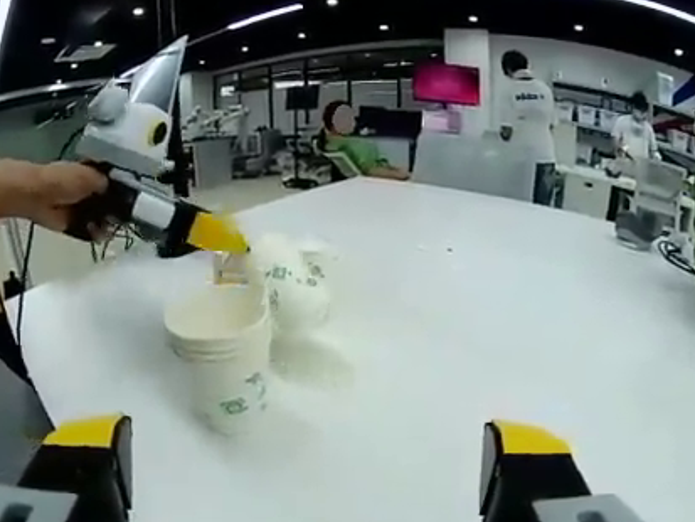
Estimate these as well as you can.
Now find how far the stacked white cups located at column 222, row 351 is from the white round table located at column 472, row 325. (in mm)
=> 297
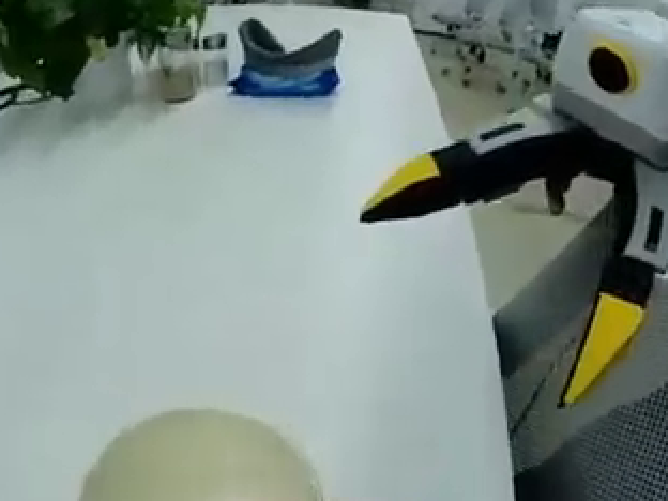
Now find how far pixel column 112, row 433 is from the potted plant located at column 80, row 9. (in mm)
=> 583
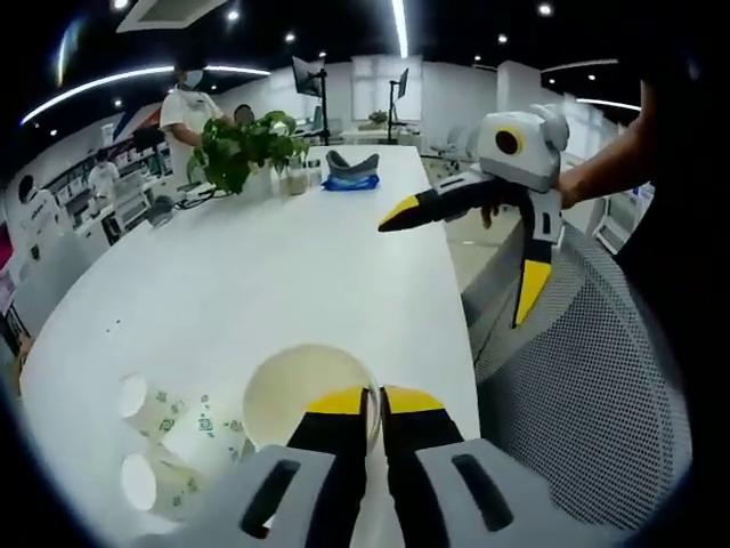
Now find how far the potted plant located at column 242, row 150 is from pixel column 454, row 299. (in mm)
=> 645
